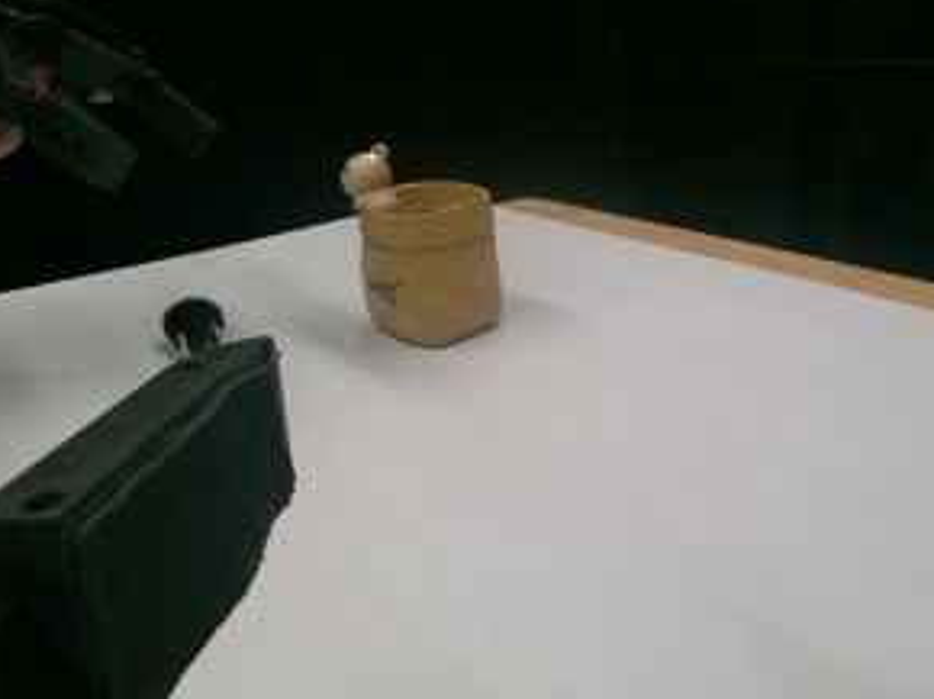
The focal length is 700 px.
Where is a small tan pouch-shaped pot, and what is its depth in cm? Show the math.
Location: (429, 252)
Opposite edges: (361, 272), (493, 256)
Size in the image = √((493 − 361)² + (272 − 256)²) = 133 px
Real size ≈ 7.5 cm
Depth = focal length × real size ÷ size in the image = 700 × 7.5 ÷ 133 = 39.5 cm
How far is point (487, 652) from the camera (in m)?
0.198
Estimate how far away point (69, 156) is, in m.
0.300
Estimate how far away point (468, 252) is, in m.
0.380
